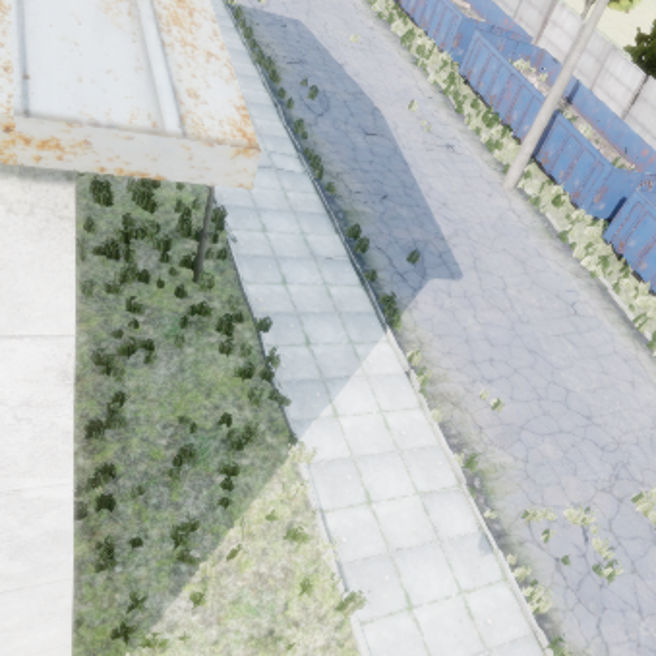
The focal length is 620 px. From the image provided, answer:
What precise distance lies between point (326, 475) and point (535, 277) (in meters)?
10.6

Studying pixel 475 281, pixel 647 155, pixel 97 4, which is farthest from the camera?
pixel 647 155

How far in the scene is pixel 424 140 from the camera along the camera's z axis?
76.9 ft

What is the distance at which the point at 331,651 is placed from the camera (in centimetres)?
912

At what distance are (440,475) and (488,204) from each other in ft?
40.3

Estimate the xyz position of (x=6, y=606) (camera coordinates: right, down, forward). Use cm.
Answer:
(-245, 221, 532)

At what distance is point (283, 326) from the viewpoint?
45.9ft

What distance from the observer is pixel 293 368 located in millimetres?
13133

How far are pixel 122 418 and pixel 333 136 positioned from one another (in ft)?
44.8

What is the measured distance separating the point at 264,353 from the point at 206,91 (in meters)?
10.5

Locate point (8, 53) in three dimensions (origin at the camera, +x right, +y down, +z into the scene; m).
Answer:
(-1.08, -0.95, 2.45)

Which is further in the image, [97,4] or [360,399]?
[360,399]

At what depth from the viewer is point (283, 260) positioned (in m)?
15.7

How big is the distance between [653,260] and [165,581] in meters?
17.9

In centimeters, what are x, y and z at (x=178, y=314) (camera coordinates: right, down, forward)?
(-290, -24, 1346)

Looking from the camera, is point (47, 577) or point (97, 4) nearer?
point (97, 4)

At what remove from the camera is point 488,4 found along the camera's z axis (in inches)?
1364

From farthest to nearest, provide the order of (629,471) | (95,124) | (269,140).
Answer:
(269,140), (629,471), (95,124)

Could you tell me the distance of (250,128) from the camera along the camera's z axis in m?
2.63

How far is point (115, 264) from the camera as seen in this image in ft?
46.2

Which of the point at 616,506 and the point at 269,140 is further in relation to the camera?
the point at 269,140

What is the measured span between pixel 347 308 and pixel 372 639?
7719mm

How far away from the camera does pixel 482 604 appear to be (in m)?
10.2
